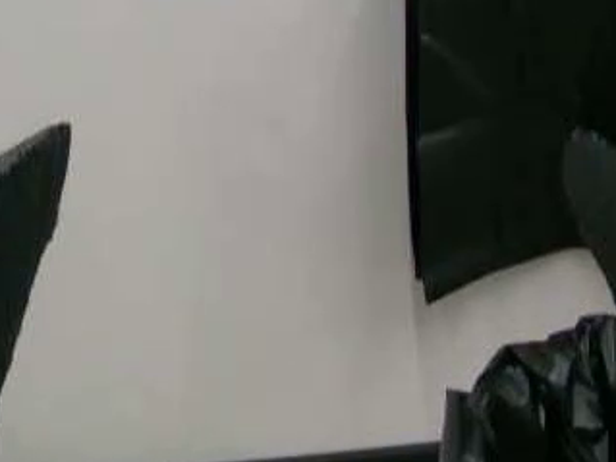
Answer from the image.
Prompt: Based on this photo, what's the distance between the point at (209,261) and the point at (468,238) in mm? Use a full sentence.
Response: The direct distance between the point at (209,261) and the point at (468,238) works out to 235 millimetres.

Prompt: Say which is more distant from the camera: the point at (338,420) or the point at (122,86). Use a full sentence.
Response: Out of the point at (338,420) and the point at (122,86), the one further from the camera is the point at (338,420).

Prompt: What's the as-the-crow-flies distance from the point at (259,385) to the point at (313,188) in mm? Use a full sentence.
Response: Between the point at (259,385) and the point at (313,188), the distance is 167 millimetres.

Prompt: So how far is the point at (259,219) from the point at (338,420) in mm? Use a full sentence.
Response: The distance of the point at (259,219) from the point at (338,420) is about 189 millimetres.

Prompt: From this vantage point, how far off is the point at (259,219) in mm? Use a full sentence.
Response: From the look of it, the point at (259,219) is 580 millimetres from the camera.

Prompt: Depth estimate for the point at (209,261), please. I need it in mm. Use a full sentence.
Response: Seen from the camera, the point at (209,261) lies at a depth of 589 millimetres.

